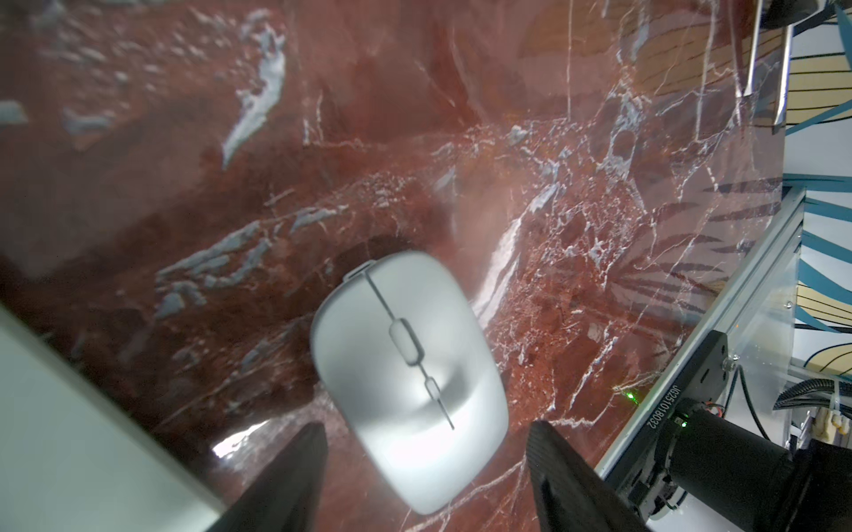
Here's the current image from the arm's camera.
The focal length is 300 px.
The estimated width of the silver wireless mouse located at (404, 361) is 2.1 inches.
